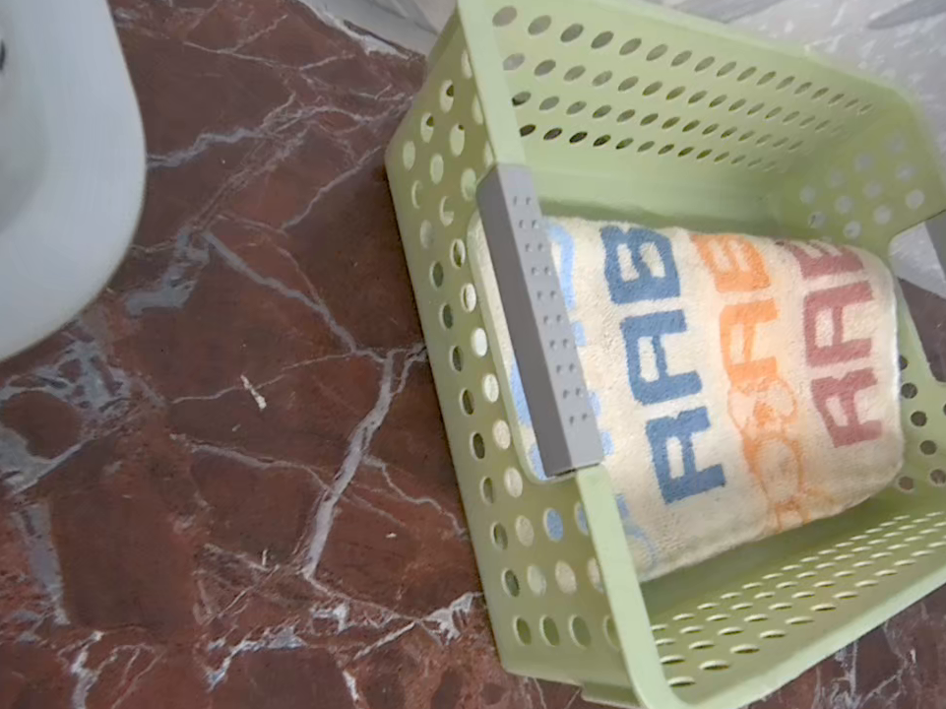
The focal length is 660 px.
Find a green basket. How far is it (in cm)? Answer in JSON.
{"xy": [679, 122], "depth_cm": 30.4}
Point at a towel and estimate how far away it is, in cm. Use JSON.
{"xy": [738, 336], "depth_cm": 31.2}
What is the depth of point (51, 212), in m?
0.098
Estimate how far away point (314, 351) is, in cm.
23.0
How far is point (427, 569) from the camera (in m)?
0.231
